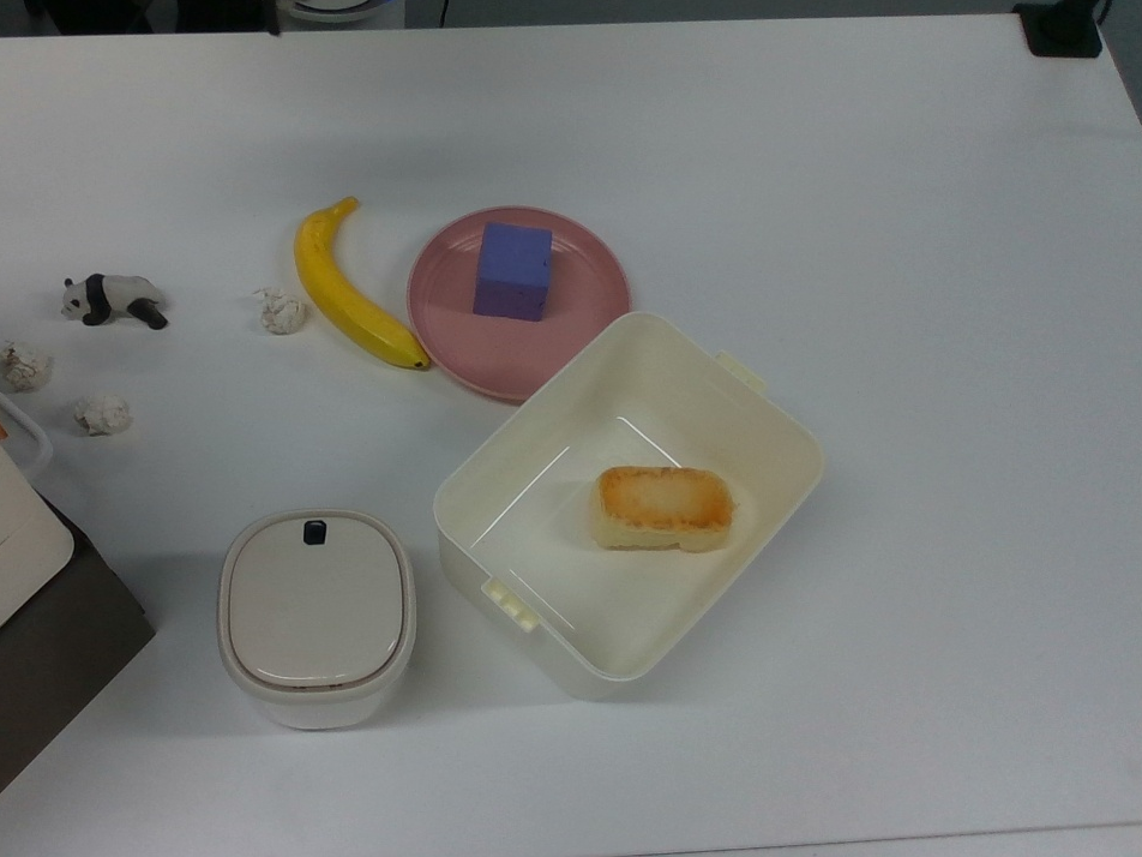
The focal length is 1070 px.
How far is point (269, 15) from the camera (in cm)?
67.1
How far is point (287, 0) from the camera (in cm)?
66.3
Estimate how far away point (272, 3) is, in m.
0.659
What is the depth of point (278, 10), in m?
0.670
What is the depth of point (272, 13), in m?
0.668
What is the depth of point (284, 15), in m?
0.674
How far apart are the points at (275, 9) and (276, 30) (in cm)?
2.0
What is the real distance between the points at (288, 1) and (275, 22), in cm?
1.6
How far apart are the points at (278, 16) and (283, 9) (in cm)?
0.9
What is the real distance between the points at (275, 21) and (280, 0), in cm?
1.6
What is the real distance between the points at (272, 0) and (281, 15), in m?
0.017
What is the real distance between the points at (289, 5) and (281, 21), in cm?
1.3
